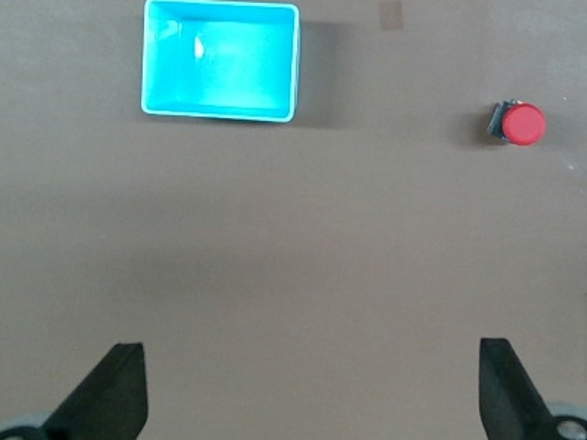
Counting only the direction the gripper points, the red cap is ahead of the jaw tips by 35.4 centimeters.
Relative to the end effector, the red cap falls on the right.
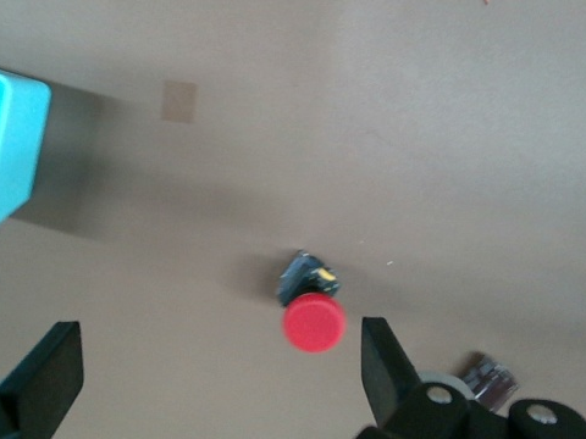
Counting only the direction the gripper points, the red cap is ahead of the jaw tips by 12.4 centimeters.
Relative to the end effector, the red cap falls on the right.
